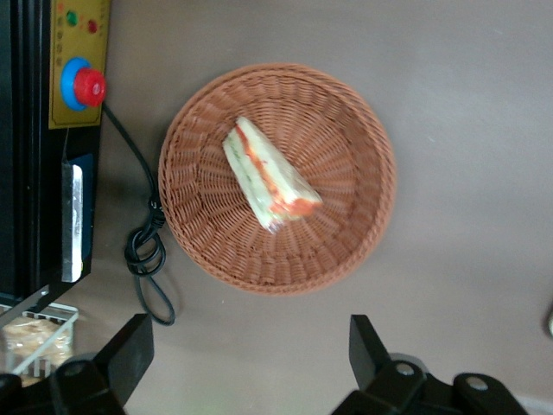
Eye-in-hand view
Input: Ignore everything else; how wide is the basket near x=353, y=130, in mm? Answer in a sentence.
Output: The basket near x=353, y=130 measures 291 millimetres across.
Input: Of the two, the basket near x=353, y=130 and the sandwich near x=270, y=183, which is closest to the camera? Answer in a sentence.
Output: Weighing the basket near x=353, y=130 against the sandwich near x=270, y=183 for camera distance, the nearer is the sandwich.
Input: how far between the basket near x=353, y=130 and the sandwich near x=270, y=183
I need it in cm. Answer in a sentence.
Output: The sandwich near x=270, y=183 lies at a distance from the basket near x=353, y=130 of about 13.6 centimetres.
